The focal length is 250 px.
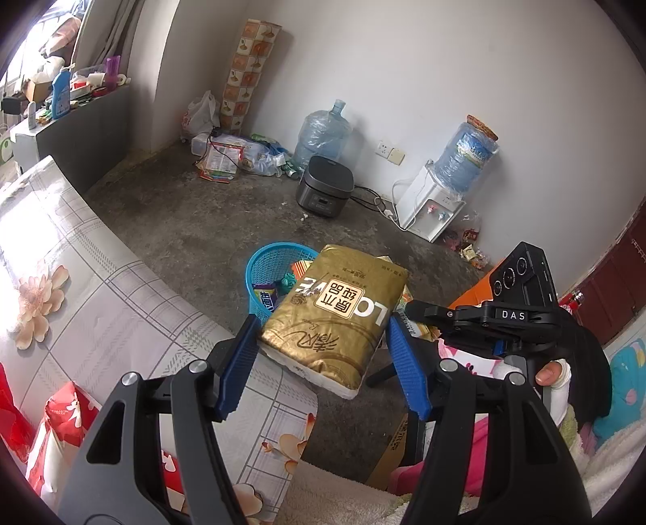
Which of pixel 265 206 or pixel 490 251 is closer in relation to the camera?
pixel 265 206

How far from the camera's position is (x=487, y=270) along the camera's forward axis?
1.652m

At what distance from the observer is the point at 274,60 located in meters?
1.128

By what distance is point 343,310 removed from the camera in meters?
0.116

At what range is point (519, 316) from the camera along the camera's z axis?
0.140 metres

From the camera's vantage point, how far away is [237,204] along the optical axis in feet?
3.375

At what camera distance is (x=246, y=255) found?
875 mm

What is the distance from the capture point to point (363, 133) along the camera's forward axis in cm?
137.5

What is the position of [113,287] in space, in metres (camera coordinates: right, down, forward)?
(-0.204, 0.030, 0.173)

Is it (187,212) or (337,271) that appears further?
(187,212)

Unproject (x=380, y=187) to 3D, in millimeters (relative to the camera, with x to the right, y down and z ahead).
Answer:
(366, -468, 1596)

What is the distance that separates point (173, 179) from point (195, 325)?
3.467ft

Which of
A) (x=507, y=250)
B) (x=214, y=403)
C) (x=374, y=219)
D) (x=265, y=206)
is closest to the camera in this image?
(x=214, y=403)

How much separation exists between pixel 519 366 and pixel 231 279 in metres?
0.794

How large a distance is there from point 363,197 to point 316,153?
0.429 metres

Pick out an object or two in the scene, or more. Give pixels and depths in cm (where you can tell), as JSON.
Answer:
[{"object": "basket", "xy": [271, 263], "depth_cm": 68.9}, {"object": "white dispenser", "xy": [430, 202], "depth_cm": 132.1}, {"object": "floral sheet", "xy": [101, 283]}, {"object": "rice cooker", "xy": [325, 186], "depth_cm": 104.9}]

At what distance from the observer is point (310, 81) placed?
1203 millimetres

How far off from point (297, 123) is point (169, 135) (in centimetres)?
78.9
